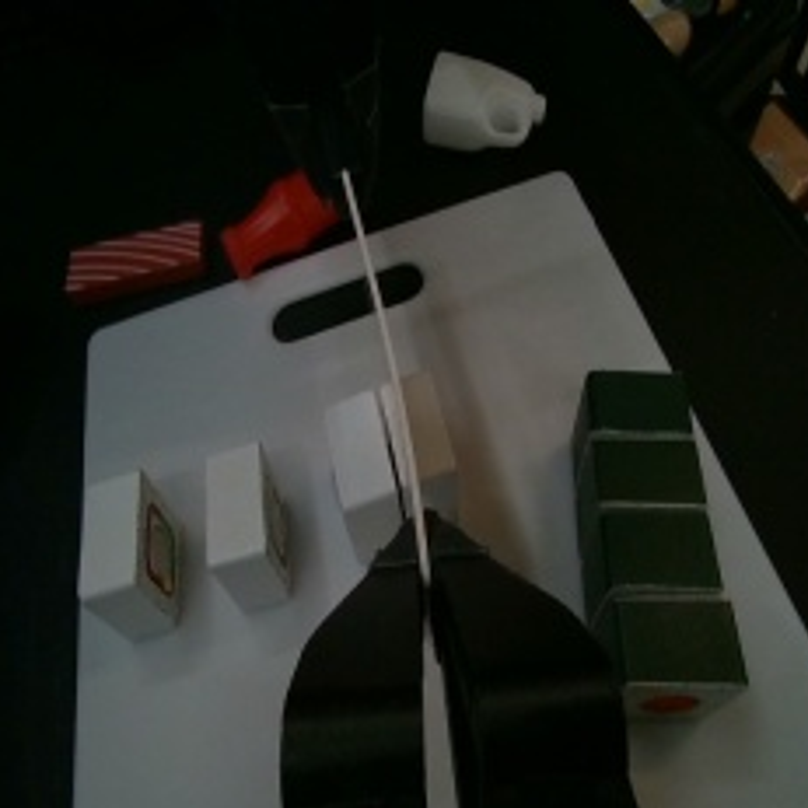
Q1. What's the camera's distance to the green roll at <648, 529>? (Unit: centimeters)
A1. 18.0 cm

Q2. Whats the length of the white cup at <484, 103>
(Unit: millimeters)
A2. 68 mm

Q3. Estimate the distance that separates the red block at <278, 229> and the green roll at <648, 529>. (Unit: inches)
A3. 8.2 in

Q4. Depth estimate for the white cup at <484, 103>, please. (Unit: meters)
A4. 0.303 m

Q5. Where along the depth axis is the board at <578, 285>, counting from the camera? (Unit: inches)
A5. 10.7 in

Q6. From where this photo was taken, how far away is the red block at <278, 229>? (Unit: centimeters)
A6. 28.3 cm

